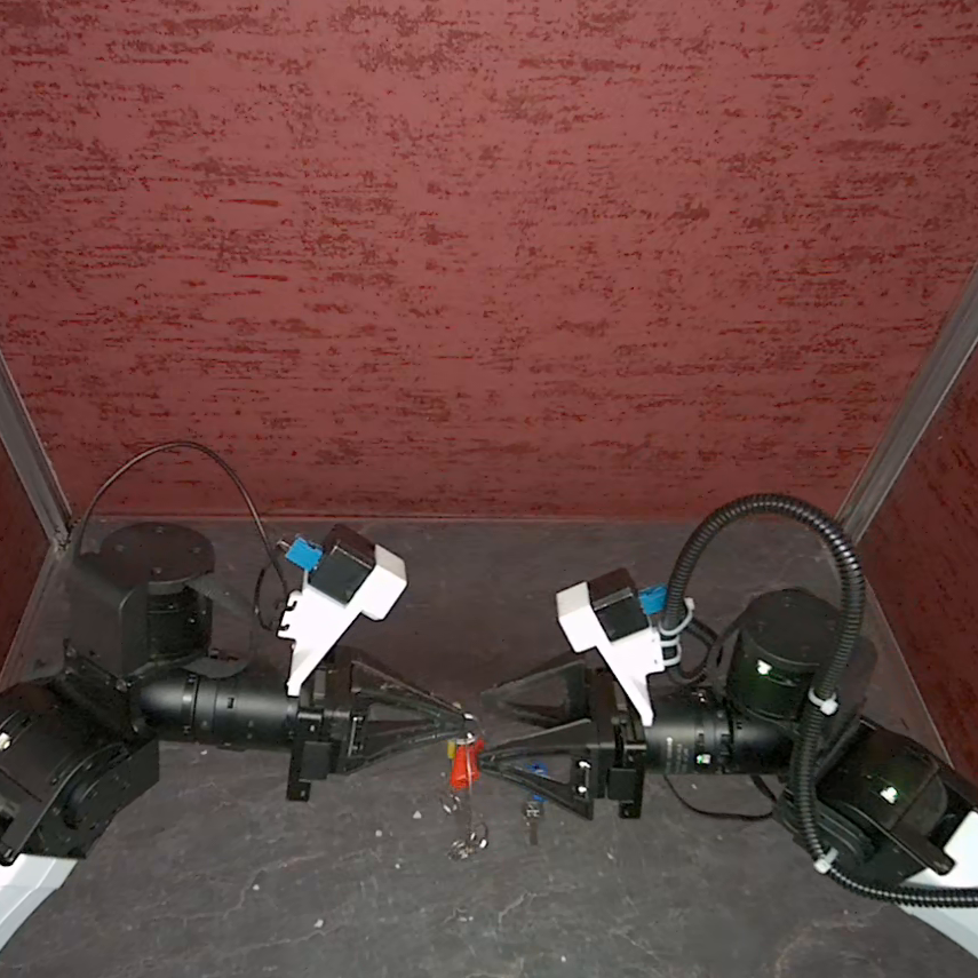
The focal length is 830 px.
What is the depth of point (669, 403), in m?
1.102
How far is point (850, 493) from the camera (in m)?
1.234
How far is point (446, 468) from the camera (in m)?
1.191
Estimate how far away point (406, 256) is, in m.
0.940
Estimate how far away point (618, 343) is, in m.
1.031
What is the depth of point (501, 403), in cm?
110.3
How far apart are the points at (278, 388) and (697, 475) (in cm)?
61.0
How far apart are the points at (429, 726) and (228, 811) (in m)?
0.524
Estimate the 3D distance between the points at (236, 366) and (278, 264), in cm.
15.8
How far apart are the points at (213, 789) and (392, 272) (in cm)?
63.4
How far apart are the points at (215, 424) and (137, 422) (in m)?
0.107
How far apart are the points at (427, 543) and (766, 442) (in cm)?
49.9
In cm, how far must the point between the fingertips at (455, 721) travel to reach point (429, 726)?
1.7
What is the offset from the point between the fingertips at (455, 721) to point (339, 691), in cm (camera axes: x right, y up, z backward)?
-6.7, 2.4, 5.3
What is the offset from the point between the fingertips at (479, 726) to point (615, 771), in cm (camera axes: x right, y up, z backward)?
7.7, -1.8, 5.7
